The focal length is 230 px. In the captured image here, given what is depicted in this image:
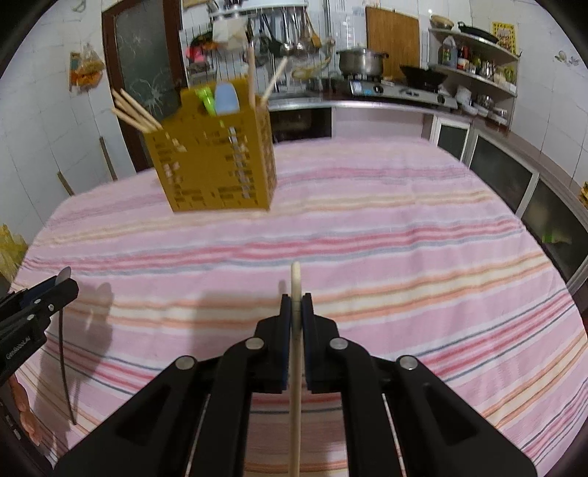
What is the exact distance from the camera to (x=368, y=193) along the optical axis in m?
0.286

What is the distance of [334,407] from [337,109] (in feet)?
3.546

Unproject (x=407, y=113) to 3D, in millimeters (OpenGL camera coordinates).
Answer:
(593, 675, -952)

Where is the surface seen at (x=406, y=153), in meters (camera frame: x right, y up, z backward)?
(0.214, 0.167, -0.374)

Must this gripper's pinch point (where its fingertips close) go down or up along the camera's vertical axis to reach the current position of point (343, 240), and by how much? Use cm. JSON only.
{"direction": "up", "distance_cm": 3.7}

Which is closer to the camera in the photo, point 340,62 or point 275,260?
point 275,260

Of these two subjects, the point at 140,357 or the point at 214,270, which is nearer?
the point at 140,357

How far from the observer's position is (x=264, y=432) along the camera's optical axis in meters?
0.109

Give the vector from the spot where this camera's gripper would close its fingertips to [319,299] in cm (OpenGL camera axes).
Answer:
(1.9, -1.3, -5.5)

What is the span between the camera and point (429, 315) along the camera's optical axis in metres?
0.157

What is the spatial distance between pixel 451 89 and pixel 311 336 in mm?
2083

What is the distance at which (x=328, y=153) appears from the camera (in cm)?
37.8

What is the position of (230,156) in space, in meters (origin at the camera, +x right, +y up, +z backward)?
(-0.074, 0.096, -0.238)

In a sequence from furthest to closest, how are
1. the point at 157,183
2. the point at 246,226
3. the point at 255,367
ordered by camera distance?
the point at 157,183
the point at 246,226
the point at 255,367

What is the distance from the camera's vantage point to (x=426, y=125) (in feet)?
3.236

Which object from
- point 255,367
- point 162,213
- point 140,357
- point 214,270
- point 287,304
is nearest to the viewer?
point 255,367

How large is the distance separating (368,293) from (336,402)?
3.74 inches

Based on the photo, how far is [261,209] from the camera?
0.282m

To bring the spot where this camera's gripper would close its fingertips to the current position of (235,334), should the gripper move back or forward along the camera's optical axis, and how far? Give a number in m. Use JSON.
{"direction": "forward", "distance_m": 0.037}

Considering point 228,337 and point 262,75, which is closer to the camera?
point 228,337

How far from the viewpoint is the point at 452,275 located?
179mm

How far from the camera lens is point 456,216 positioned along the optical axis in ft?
0.782

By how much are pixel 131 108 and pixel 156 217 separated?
16.4cm

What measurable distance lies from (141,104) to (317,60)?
1270 mm

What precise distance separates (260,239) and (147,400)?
203mm

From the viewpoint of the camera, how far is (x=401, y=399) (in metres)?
0.050

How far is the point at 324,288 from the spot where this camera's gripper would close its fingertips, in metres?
0.067
